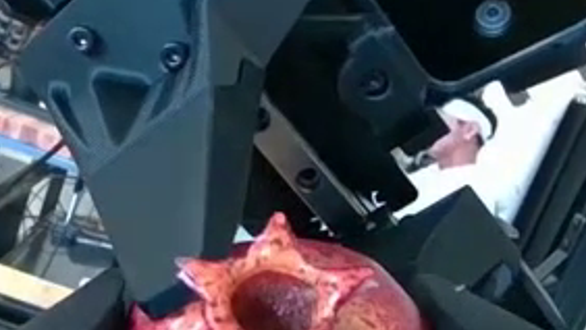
[request] Find the depth of the spot at (169, 272).
(A) 8.5 cm
(B) 17.7 cm
[reply] A
[request] Can you tell if the spot at (156, 212) is closer to the camera than the spot at (472, 52)?
(A) No
(B) Yes
[reply] B
[request] Range to the spot at (169, 162)?
(A) 21.7 cm
(B) 10.0 cm
(C) 47.3 cm
(D) 102.8 cm
[reply] B
